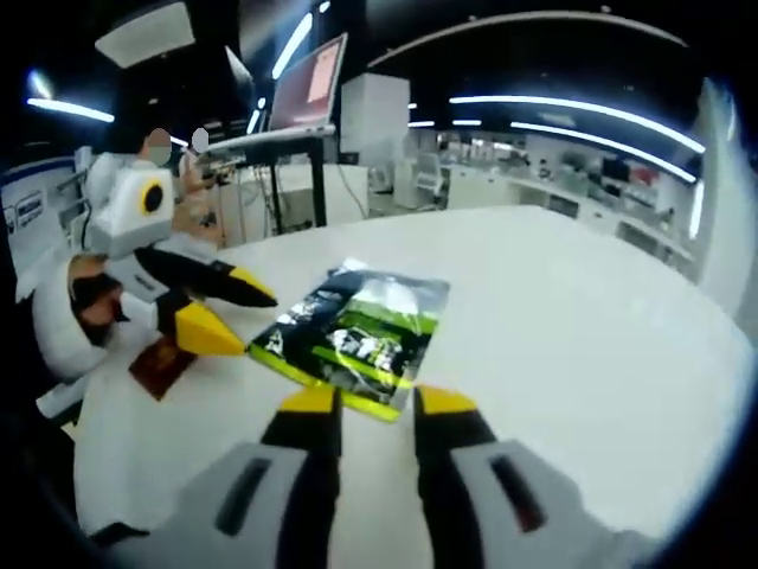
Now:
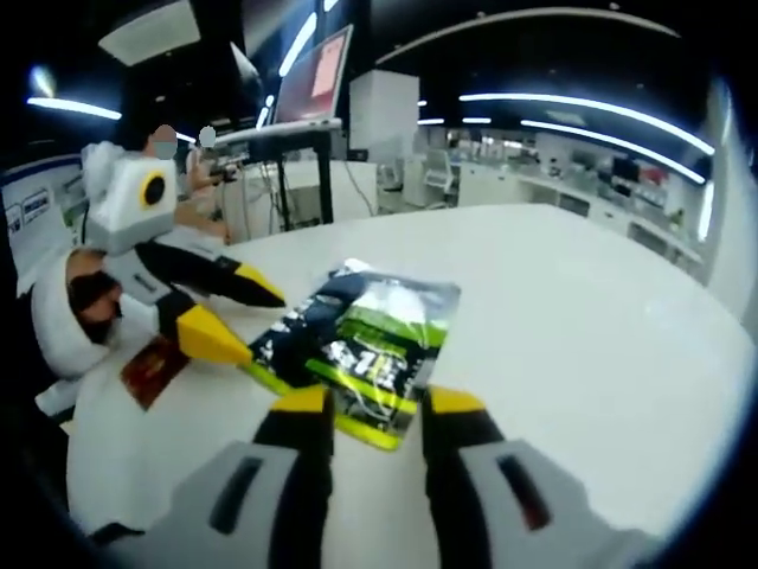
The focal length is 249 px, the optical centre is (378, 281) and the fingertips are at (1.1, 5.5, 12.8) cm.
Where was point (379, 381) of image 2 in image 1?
[378, 363]
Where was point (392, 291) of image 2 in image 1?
[388, 286]
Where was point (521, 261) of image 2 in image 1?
[509, 260]
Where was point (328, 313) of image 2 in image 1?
[330, 307]
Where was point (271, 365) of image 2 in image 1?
[282, 353]
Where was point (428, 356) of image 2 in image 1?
[421, 342]
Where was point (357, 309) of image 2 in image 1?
[356, 303]
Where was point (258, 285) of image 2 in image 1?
[251, 286]
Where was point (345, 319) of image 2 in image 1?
[345, 311]
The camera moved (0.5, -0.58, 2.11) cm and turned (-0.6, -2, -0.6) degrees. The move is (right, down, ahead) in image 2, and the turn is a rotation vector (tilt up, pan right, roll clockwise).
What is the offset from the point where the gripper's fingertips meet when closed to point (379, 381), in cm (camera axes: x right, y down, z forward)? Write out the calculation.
Match in image 1: (378, 363)
Lens distortion: too large to triangulate
Depth ≈ 13.8 cm
Right of the camera ≈ 0.0 cm
Down from the camera ≈ 5.9 cm
From the fingertips = (right, down, depth) − fingertips = (0.0, 5.9, 13.8) − (1.1, 5.5, 12.8) = (-1.1, 0.4, 1.0) cm
Between the fingers? maybe
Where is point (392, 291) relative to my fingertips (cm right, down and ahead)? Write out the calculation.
Match in image 1: (388, 286)
Lens distortion: small
Without the rotation = (388, 286) rotated by (0.6, 2, 0.6) degrees = (397, 284)
Parallax in y = 284 − 291 = -7 px, too small to triangulate
Depth ≈ 22.5 cm
Right of the camera = (x − centre x) × depth ÷ focal length = (392 − 378) × 22.5 ÷ 249 = 1.3 cm
Down from the camera = (y − centre y) × depth ÷ focal length = (291 − 281) × 22.5 ÷ 249 = 0.9 cm
From the fingertips = (right, down, depth) − fingertips = (1.3, 0.9, 22.5) − (1.1, 5.5, 12.8) = (0.2, -4.6, 9.7) cm
Between the fingers? no
